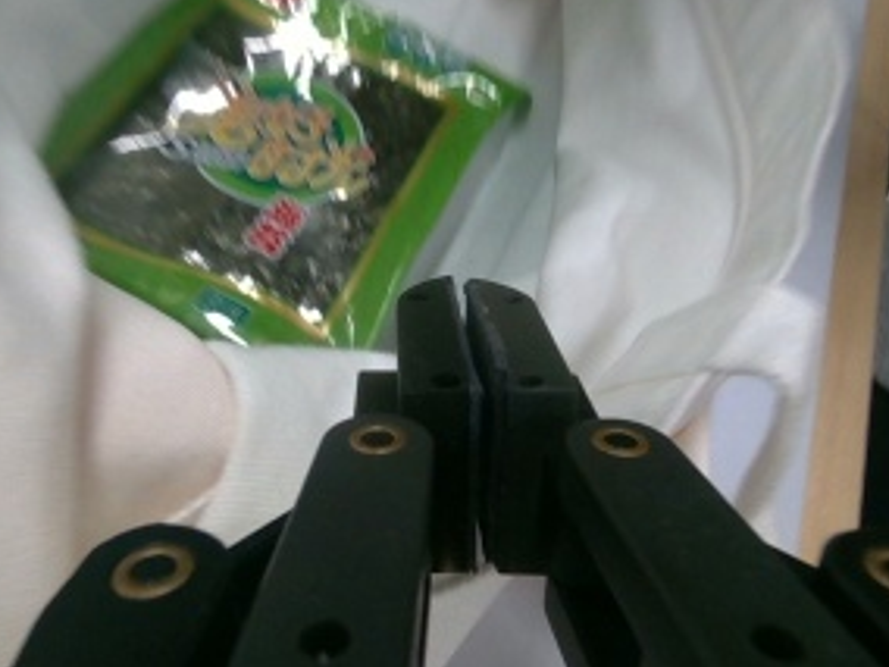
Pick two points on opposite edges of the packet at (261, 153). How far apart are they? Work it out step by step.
Real span ≈ 10.3 cm
Endpoints: (108, 64), (424, 248)
Span in the image = √((424 - 108)² + (248 - 64)²) = 366 px
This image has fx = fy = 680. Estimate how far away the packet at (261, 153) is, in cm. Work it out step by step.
Distance from the camera = focal length · real span / span in the image = 680 · 10.3 / 366 = 19.1 cm
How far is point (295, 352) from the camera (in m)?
0.15
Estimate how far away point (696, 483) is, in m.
0.07
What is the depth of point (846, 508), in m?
0.22
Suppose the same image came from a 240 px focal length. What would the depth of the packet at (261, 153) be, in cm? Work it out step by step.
Distance from the camera = focal length · real span / span in the image = 240 · 10.3 / 366 = 6.8 cm
